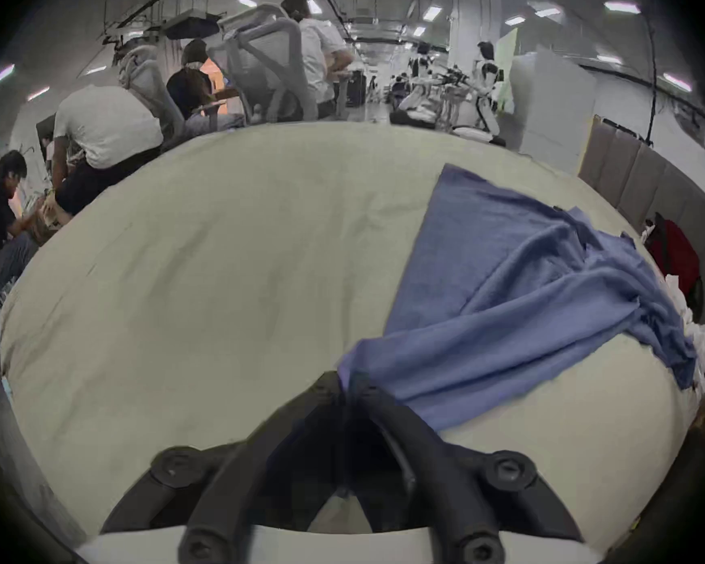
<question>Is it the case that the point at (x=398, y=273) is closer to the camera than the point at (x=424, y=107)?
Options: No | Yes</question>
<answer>Yes</answer>
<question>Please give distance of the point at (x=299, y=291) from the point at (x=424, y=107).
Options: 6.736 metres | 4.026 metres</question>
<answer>4.026 metres</answer>
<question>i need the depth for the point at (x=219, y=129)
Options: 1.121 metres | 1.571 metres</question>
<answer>1.121 metres</answer>
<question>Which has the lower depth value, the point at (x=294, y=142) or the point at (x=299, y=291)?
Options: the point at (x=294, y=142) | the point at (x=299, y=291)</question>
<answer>the point at (x=299, y=291)</answer>
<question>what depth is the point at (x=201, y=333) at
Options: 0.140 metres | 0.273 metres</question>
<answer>0.140 metres</answer>
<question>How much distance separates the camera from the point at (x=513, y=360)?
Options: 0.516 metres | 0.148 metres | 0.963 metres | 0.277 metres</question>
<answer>0.148 metres</answer>
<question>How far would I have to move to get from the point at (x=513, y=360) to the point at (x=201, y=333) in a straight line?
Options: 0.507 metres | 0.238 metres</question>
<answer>0.238 metres</answer>
